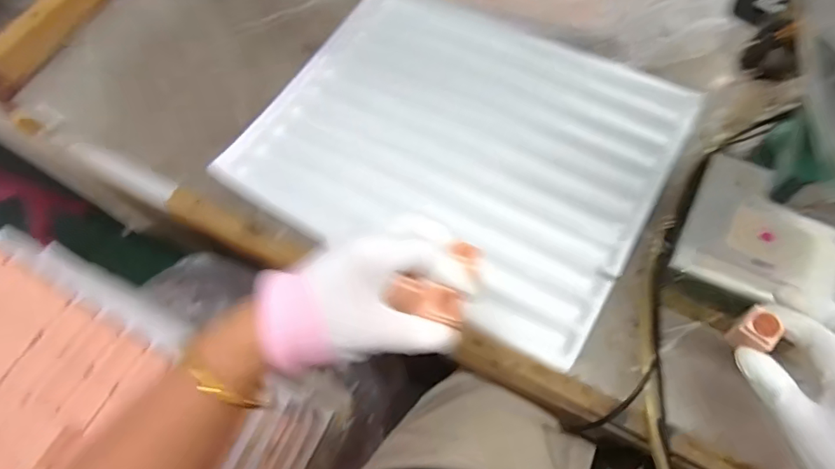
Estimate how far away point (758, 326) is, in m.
0.328
